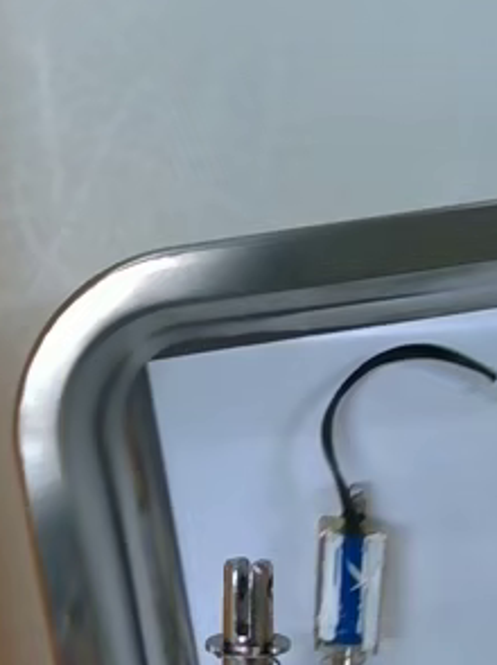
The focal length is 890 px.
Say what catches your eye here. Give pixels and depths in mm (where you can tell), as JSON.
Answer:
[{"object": "black cable", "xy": [333, 424]}, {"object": "shiny rectangular metal tray", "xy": [75, 426], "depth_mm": 191}]

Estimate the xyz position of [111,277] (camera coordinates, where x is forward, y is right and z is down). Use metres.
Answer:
(0.185, -0.028, -0.011)

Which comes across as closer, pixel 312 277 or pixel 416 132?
pixel 312 277

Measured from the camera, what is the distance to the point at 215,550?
0.705 feet

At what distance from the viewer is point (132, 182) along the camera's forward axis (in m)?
0.215

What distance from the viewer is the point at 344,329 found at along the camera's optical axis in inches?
8.40

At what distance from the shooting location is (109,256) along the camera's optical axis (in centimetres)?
21.5

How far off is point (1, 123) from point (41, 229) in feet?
0.084

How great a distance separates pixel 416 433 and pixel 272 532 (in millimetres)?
43

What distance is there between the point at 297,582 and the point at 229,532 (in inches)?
0.84

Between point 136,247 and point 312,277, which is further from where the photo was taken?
point 136,247

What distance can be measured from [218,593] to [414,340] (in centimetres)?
7.9

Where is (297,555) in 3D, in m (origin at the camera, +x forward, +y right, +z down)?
(0.215, 0.012, 0.055)

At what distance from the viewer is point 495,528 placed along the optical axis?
216 mm

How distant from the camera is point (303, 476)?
21.5cm

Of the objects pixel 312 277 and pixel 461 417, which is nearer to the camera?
pixel 312 277

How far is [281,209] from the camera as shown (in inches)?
8.46

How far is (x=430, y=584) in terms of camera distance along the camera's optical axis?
0.216 m
